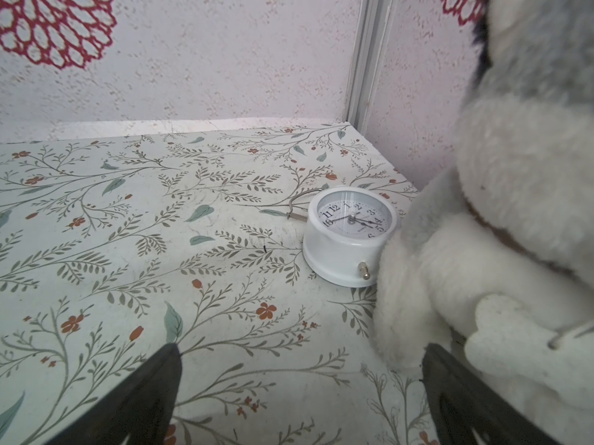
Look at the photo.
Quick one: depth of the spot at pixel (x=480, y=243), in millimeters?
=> Its depth is about 115mm.
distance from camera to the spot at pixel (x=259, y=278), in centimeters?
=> The camera is 22.7cm from the spot at pixel (x=259, y=278).
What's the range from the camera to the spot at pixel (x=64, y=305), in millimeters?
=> About 198mm from the camera.
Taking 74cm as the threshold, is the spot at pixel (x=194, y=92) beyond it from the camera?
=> No
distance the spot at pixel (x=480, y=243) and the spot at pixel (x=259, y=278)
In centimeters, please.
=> I'd say 16.9cm.
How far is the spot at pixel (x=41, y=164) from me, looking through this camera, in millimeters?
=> It's roughly 331mm from the lens.
